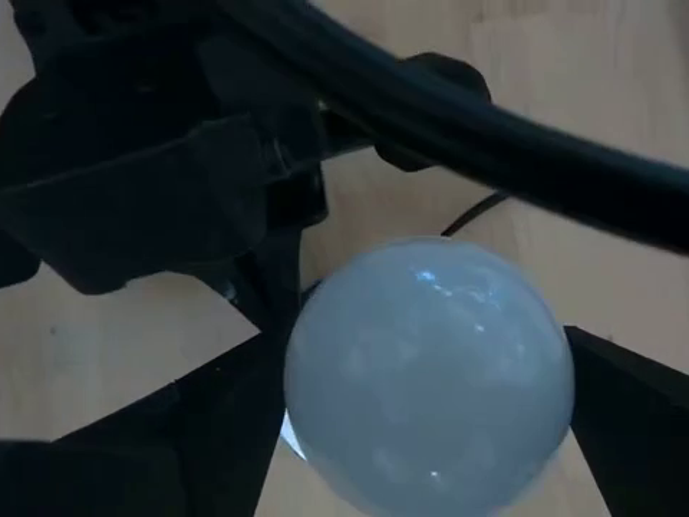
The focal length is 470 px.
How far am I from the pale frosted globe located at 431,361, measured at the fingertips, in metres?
Around 0.022 m

